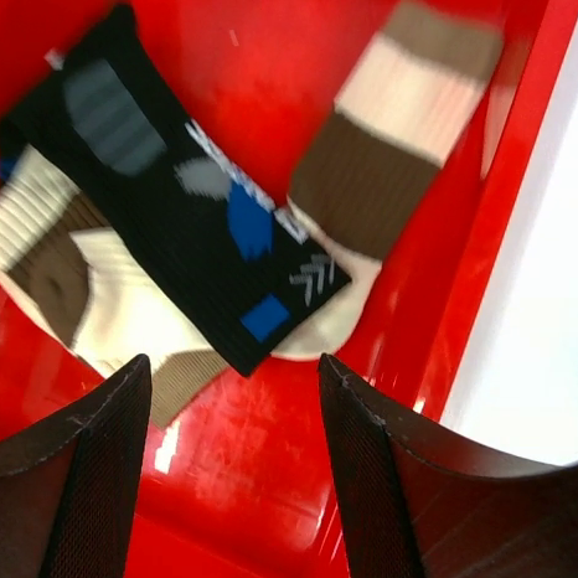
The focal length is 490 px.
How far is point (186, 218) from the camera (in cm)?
27.7
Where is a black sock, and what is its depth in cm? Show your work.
Position in the image: (246, 273)
Endpoints: (65, 59), (301, 320)
Size in the image = sqrt((301 - 65)**2 + (320 - 59)**2) = 352 px
Physical size ~ 19.3 cm
Depth = focal length * physical size / size in the image = 490 * 19.3 / 352 = 26.9 cm
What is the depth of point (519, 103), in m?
0.198
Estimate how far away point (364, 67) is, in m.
0.279
